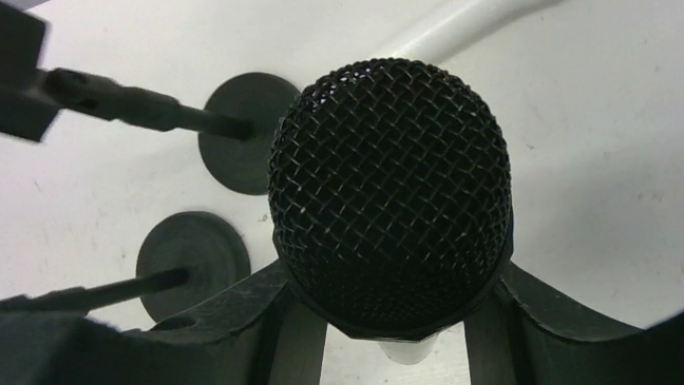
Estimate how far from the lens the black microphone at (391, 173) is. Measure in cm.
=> 8.5
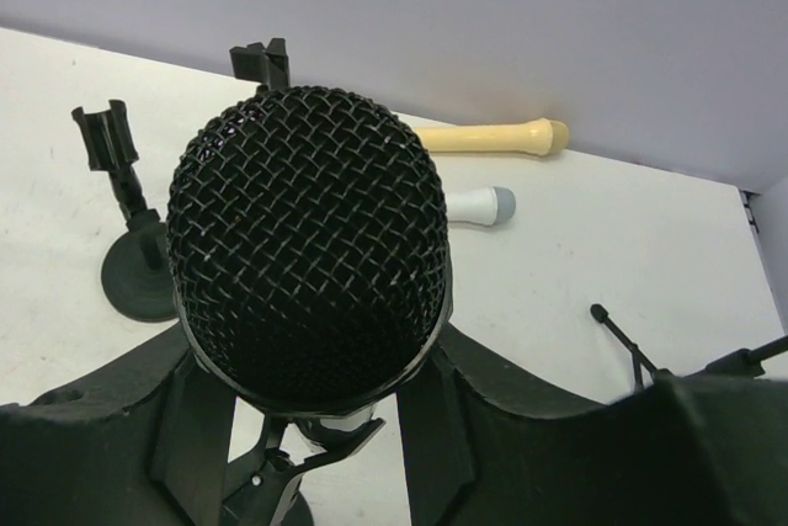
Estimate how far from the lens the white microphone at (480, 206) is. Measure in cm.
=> 63.2
